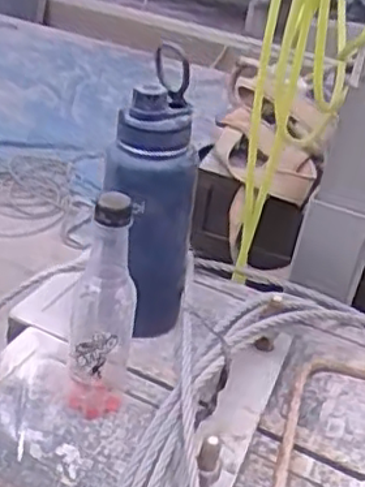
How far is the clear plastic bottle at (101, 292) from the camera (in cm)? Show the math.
Edges: (116, 193), (91, 418)
Real span: about 19.8 cm
Apparent span = sqrt((116 - 91)^2 + (418 - 193)^2) = 226 px
Focal length: about 770 px
Distance = focal length * real span / apparent span = 770 * 19.8 / 226 = 67.5 cm
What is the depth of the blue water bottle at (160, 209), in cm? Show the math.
Edges: (169, 44), (133, 337)
Real span: about 29.0 cm
Apparent span = sqrt((169 - 133)^2 + (337 - 44)^2) = 295 px
Distance = focal length * real span / apparent span = 770 * 29.0 / 295 = 75.7 cm
